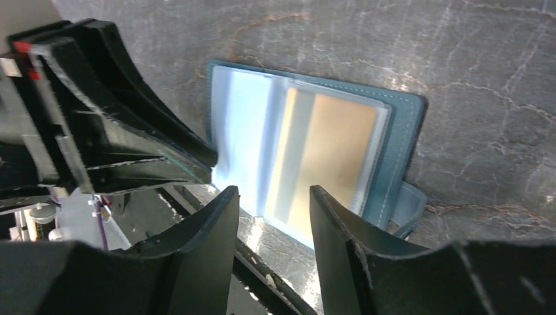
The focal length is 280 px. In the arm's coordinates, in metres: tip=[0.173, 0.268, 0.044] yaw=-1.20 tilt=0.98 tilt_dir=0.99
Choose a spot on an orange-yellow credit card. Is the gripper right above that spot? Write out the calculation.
Orange-yellow credit card: pixel (334, 151)
Spot straight below the gripper: (311, 180)
Offset right in the image ≈ 0.015 m
Offset up in the image ≈ 0.020 m
Image right, in the arm's axes = (cos(yaw), sin(yaw)) = (cos(-1.20), sin(-1.20)) = (0.362, -0.932)
Image up, in the arm's axes = (-sin(yaw), cos(yaw)) = (0.932, 0.362)
Move = offset right × image right + offset up × image up = 0.015 × (0.362, -0.932) + 0.020 × (0.932, 0.362) = (0.024, -0.007) m
Goal = tip + move = (0.173, 0.268) + (0.024, -0.007) = (0.197, 0.261) m
Length of the move = √(0.024² + (-0.007)²) = 0.025 m
Lined up (within 0.02 m)? 0.025 ≥ 0.02, so no
